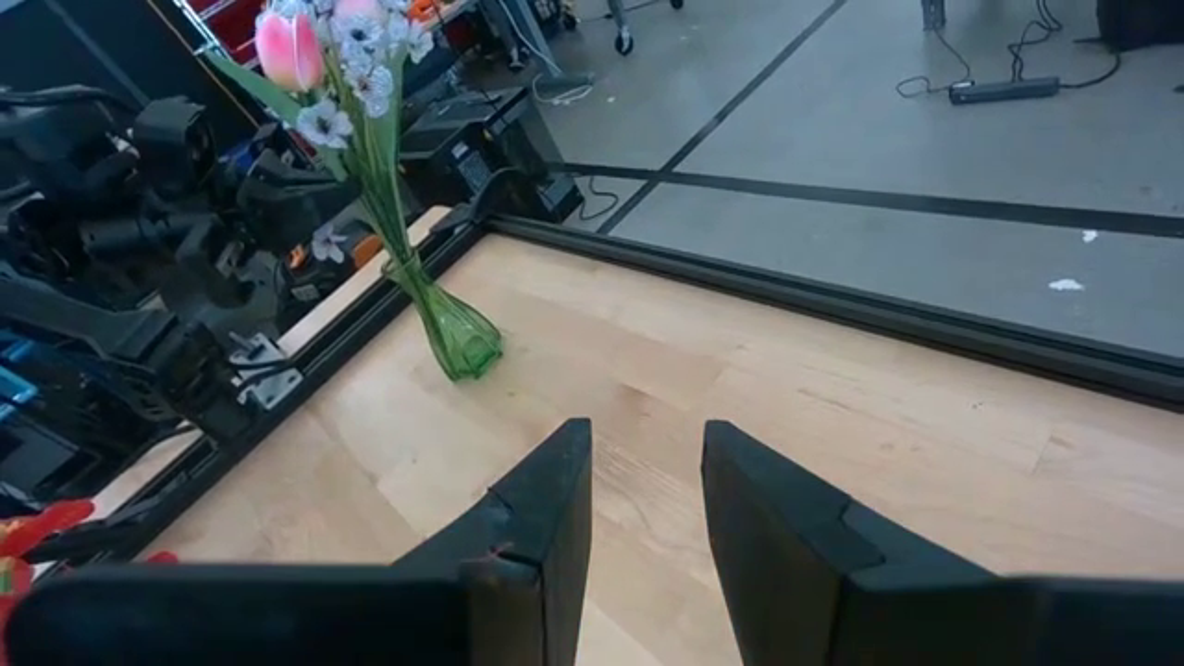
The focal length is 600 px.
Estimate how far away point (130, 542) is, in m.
0.593
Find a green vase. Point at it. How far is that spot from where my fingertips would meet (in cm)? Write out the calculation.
Where the fingertips would meet: pixel (652, 438), depth: about 10.9 cm
Green vase: pixel (463, 333), depth: about 55.5 cm
Forward = object depth - fingertip depth = 55.5 - 10.9 = 44.6 cm
Right of the fingertips: about -13.2 cm
Down from the fingertips: about -2.1 cm
Distance = sqrt(forward^2 + right^2 + down^2) = sqrt(44.6^2 + (-13.2)^2 + (-2.1)^2) = 46.6 cm
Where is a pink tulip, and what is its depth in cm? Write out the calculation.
Pixel: (285, 45)
Edges: (258, 51), (320, 51)
Apparent size = 320 - 258 = 62 px
Physical size: about 4.0 cm
Depth = focal length * physical size / apparent size = 600 * 4.0 / 62 = 38.7 cm
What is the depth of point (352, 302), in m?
0.757
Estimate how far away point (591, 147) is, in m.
2.937
